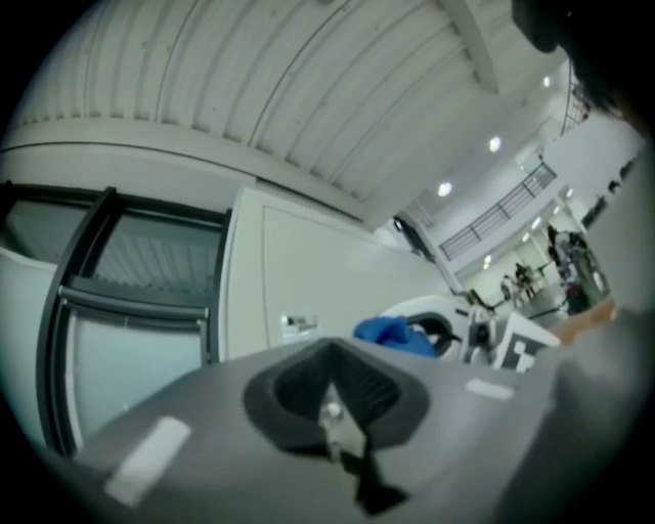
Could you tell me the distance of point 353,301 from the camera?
200 millimetres

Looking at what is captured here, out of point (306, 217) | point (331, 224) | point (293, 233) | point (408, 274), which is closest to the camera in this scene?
point (293, 233)

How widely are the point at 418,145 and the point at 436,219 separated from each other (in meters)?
5.448

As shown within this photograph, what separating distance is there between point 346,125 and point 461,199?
20.615ft

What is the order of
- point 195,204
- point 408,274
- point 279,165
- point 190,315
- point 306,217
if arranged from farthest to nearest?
point 279,165
point 195,204
point 190,315
point 408,274
point 306,217

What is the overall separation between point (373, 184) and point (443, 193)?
515.8 cm

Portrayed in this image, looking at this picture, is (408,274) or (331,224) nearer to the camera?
(331,224)

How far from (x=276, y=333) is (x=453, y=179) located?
6.548 meters

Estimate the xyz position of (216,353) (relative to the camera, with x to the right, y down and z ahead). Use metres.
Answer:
(-0.485, 0.399, 0.525)

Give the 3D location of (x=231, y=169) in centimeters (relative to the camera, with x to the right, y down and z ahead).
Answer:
(-62.4, -60.0, 81.7)

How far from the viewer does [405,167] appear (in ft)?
4.095

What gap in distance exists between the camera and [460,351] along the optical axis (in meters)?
0.114

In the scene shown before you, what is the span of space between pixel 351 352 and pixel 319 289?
0.323 ft

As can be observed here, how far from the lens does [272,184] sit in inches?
40.47

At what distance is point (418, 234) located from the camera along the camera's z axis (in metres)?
5.194

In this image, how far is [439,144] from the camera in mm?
972

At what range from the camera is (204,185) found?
0.766 metres

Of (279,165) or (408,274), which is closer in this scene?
(408,274)

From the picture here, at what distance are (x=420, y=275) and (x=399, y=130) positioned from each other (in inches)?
51.66

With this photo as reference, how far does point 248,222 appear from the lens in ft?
0.551

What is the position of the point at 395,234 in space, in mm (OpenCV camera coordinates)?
(1008, -404, 2186)

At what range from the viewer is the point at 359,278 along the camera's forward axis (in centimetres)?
23.6

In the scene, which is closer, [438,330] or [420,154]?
[438,330]
